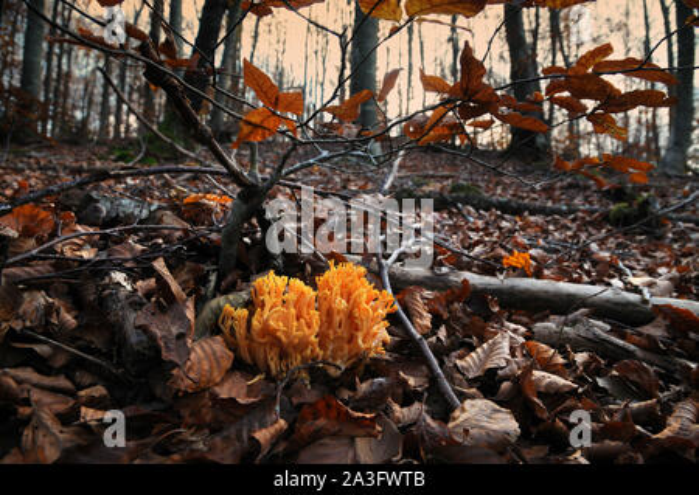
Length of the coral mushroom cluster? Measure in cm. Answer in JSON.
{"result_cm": 16.3}
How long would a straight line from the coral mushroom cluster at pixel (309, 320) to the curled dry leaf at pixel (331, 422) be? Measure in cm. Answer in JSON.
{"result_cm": 9.1}
